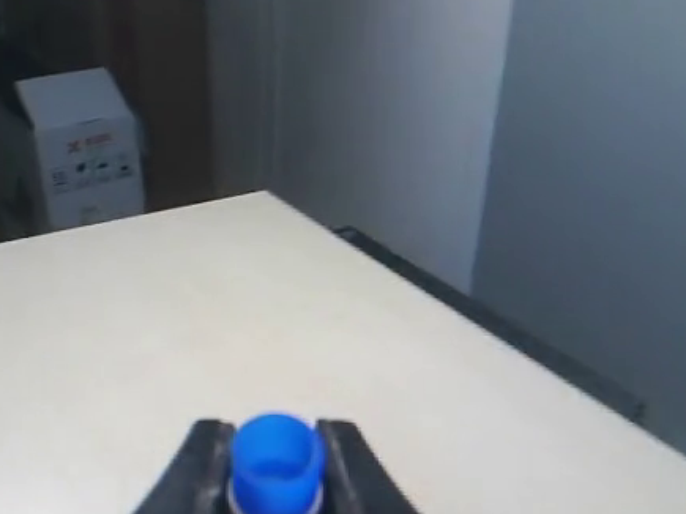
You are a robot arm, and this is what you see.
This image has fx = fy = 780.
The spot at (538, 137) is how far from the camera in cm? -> It's about 98.5 cm away.
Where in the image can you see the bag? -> This photo doesn't show any bag.
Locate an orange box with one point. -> I can't find the orange box in this picture.
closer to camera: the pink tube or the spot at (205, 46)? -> I can't spot any pink tube.
